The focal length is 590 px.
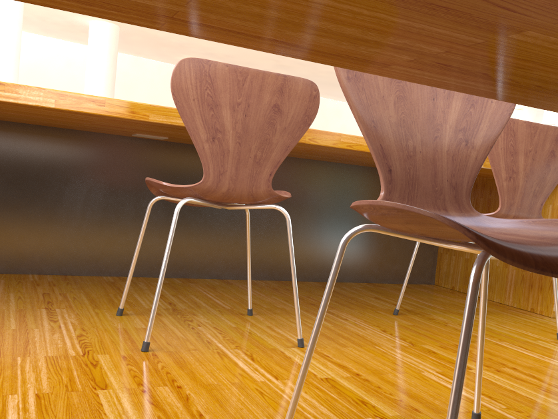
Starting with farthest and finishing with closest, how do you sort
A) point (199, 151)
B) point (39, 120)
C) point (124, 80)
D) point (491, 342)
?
point (124, 80) → point (39, 120) → point (491, 342) → point (199, 151)

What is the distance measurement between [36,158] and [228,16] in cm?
186

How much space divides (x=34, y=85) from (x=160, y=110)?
362 inches

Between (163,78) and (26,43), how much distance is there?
90.0 inches

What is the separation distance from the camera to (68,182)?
2.25 meters

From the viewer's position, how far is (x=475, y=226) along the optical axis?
3.23 ft

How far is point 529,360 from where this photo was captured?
163cm

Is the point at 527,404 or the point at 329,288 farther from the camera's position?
the point at 527,404

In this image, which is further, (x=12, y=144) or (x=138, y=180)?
(x=138, y=180)

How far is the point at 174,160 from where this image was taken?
7.92 feet

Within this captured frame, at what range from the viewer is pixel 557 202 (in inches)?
93.6

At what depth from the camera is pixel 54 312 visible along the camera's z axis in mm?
1672

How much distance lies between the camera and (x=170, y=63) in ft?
35.2

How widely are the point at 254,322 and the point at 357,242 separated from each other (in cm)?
113

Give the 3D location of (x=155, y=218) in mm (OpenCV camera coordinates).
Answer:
(-500, 35, 2397)

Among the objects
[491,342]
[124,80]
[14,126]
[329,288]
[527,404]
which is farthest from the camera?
[124,80]

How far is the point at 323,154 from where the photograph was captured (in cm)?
225

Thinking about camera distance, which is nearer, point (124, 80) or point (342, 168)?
point (342, 168)

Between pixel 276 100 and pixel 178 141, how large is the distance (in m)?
0.96

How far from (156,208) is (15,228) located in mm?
523

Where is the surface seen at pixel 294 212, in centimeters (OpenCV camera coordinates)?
(7, 1, 266)

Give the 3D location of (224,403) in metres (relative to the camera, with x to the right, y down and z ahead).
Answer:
(-0.10, 0.36, 1.09)

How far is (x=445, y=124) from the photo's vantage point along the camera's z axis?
39.8 inches
